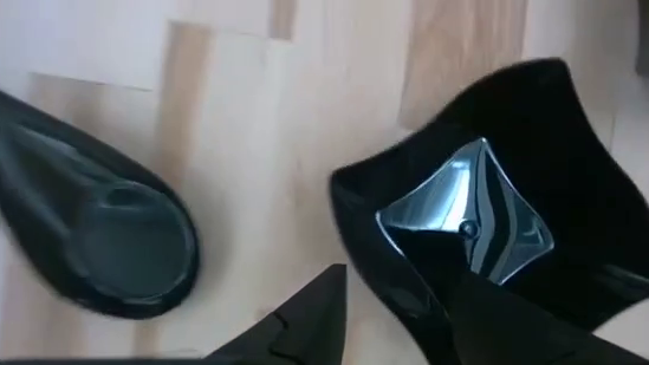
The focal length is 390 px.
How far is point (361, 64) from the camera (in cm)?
14.7
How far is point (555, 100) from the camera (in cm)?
12.1
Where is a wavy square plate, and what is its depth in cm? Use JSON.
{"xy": [501, 225], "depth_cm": 12.6}
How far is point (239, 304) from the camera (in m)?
0.144
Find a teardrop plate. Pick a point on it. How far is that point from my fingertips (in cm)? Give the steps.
Where the fingertips would meet: pixel (400, 281), depth ≈ 10.9 cm
Teardrop plate: pixel (101, 236), depth ≈ 12.5 cm
Ahead = object depth - fingertip depth = 12.5 - 10.9 = 1.6 cm
Right of the fingertips ≈ -9.7 cm
Down from the fingertips ≈ -1.2 cm
Distance = √(ahead² + right² + down²) = √(1.6² + (-9.7)² + (-1.2)²) = 9.9 cm
